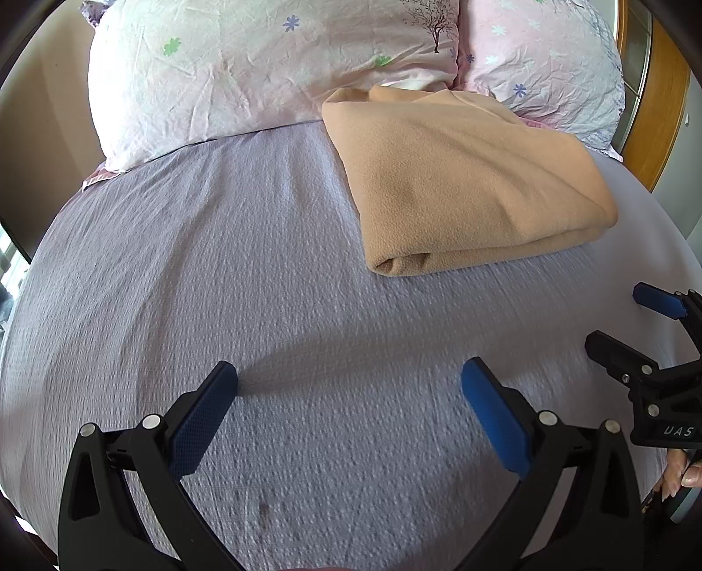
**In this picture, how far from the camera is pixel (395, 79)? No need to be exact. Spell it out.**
Twenty-six centimetres

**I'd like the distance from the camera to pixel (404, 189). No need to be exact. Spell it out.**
Fourteen centimetres

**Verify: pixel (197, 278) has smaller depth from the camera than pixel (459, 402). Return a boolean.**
False

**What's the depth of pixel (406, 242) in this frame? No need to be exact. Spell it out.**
Thirteen centimetres

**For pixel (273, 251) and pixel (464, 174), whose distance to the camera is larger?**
Pixel (273, 251)

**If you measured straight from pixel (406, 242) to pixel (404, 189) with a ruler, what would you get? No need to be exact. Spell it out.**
Three centimetres

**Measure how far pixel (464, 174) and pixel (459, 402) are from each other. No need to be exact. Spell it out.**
Twelve centimetres

